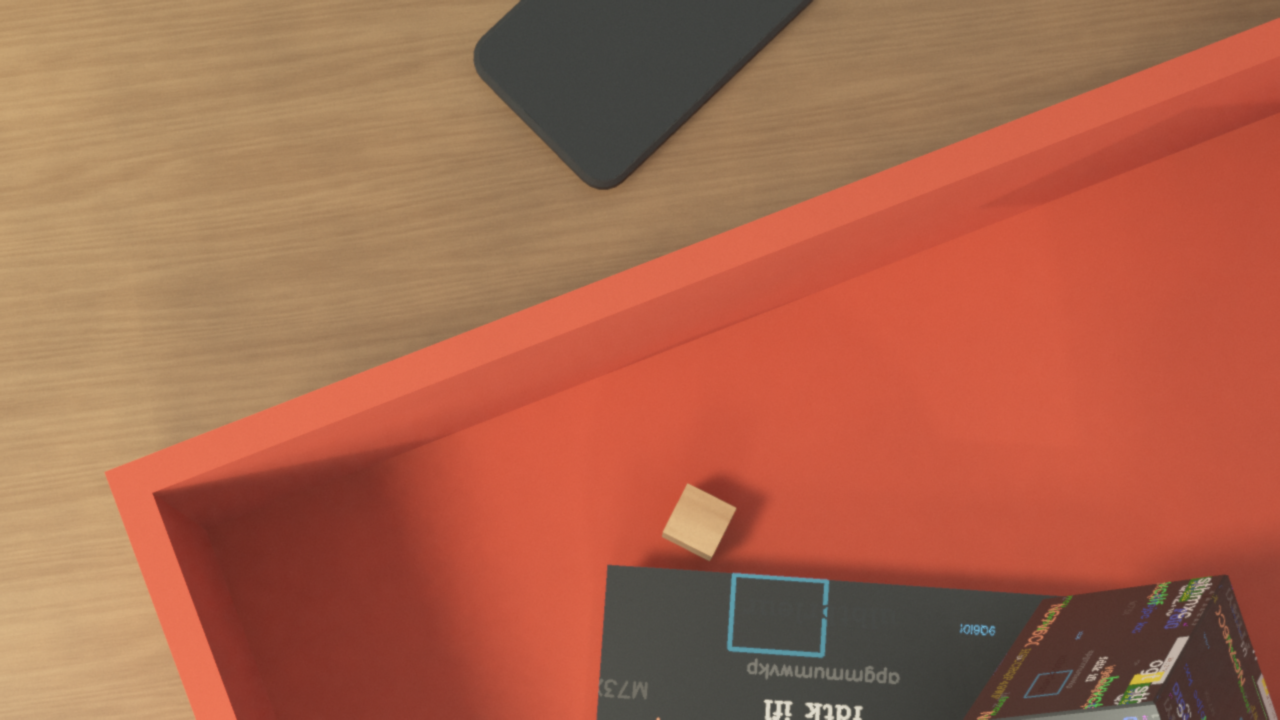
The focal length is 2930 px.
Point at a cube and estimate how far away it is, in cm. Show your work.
Location: (698, 522)
Endpoints: (685, 548), (711, 496)
Apparent span = √((711 - 685)² + (548 - 496)²) = 58 px
Physical span ≈ 1.9 cm
Depth = focal length × physical span / apparent span = 2930 × 1.9 / 58 = 96.0 cm
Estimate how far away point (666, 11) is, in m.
0.993
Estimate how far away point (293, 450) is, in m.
0.880
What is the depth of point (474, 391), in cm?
90.5
